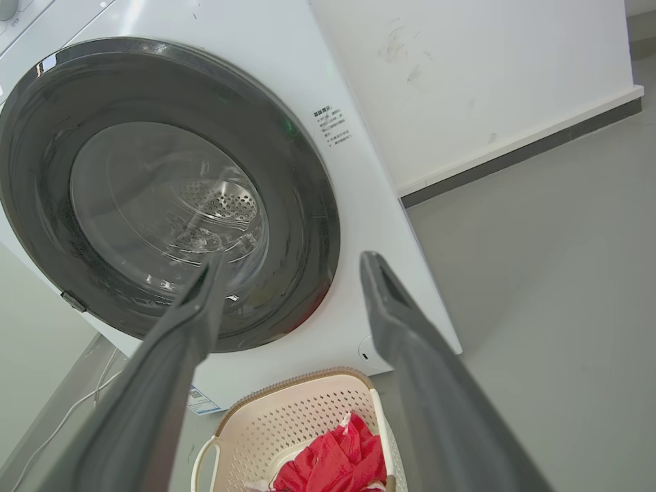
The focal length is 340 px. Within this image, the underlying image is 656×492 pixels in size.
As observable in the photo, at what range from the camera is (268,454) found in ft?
2.030

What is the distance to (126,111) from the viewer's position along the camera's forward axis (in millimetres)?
365

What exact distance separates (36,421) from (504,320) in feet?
4.658

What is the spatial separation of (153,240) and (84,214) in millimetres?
110

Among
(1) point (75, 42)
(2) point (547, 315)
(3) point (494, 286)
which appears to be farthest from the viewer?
(3) point (494, 286)

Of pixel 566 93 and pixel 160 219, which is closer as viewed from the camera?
pixel 160 219

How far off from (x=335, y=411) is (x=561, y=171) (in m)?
0.818

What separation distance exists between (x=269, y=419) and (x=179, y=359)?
616 mm

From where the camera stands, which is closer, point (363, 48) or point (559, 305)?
point (559, 305)

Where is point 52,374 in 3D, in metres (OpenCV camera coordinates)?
(-0.992, 0.466, 1.099)

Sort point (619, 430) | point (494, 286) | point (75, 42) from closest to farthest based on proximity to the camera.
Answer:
point (75, 42)
point (619, 430)
point (494, 286)

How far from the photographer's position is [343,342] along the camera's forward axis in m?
0.611

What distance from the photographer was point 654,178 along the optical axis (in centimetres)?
77.2

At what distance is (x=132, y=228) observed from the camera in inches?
20.70

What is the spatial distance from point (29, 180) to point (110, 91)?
0.195m

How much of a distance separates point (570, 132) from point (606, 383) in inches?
28.64

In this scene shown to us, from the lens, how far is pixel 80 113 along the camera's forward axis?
0.361 meters

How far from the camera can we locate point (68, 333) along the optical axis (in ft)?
3.928

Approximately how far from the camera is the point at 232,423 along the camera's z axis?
58.4 cm

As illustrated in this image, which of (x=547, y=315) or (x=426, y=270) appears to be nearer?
(x=426, y=270)

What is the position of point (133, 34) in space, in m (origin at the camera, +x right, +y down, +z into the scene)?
(-0.211, -0.231, 0.338)

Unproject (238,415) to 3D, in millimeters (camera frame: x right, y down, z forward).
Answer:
(-161, 302, 590)

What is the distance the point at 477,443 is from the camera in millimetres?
60
